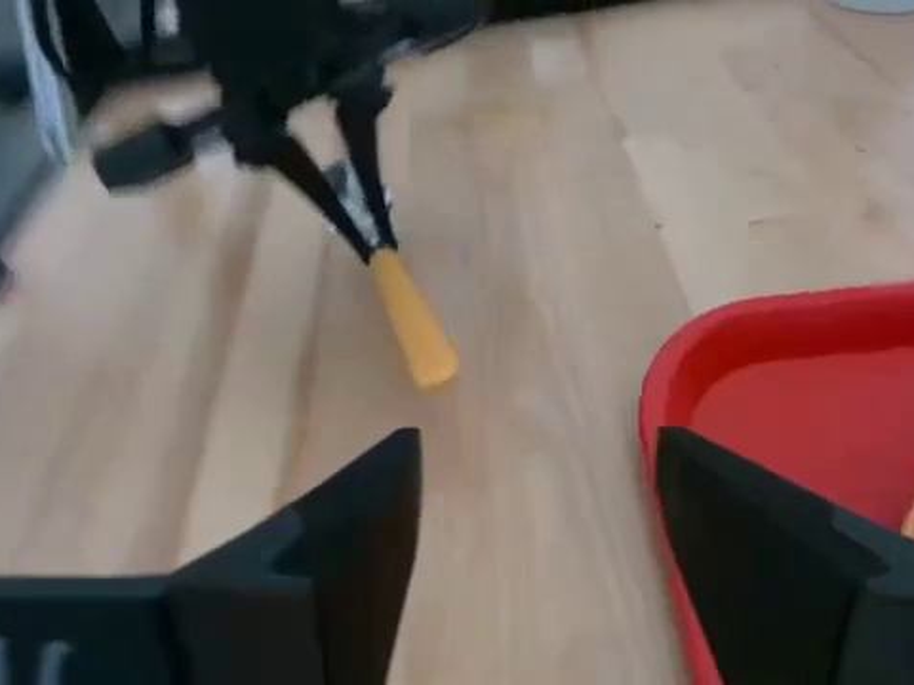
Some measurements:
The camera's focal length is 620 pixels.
Prompt: Am I to the right of the tray at (x=840, y=381), meaning I should slide left?
Response: No

Prompt: How far ahead of the fingertips, in the direction they point, is the tray at (x=840, y=381)?
Response: Approximately 13.9 cm

